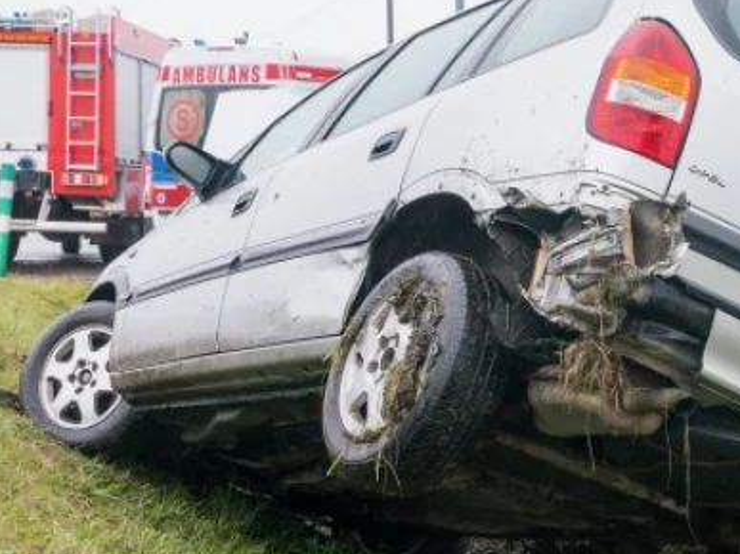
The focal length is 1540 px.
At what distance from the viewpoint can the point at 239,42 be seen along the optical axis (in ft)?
55.0

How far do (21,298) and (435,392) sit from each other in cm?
814

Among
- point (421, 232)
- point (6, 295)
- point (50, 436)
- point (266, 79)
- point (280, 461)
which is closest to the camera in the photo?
point (421, 232)

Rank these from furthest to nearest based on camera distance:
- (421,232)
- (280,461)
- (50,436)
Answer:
1. (50,436)
2. (280,461)
3. (421,232)

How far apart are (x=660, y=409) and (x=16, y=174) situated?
1453 centimetres

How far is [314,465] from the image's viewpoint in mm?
5463

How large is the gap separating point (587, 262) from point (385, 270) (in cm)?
103

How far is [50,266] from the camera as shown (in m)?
18.5

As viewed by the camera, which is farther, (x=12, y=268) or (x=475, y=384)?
(x=12, y=268)

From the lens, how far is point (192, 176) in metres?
6.25

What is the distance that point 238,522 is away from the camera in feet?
20.9

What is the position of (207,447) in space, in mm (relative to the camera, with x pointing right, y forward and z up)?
(-626, 6045, -664)

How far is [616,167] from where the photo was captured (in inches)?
143

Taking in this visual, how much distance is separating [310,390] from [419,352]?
86 centimetres

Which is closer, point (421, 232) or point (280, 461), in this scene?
point (421, 232)

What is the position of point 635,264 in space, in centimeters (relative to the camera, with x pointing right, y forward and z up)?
(62, 356, 3)

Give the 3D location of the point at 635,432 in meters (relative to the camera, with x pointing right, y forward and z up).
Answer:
(0.66, 3.78, -0.39)

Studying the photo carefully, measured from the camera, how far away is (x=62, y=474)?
6017mm

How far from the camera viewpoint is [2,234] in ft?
49.9

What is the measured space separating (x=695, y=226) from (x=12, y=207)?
14307 millimetres

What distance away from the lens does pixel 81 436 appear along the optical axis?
21.5 feet

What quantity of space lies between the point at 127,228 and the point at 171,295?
12.9 m

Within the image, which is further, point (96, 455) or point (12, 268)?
point (12, 268)
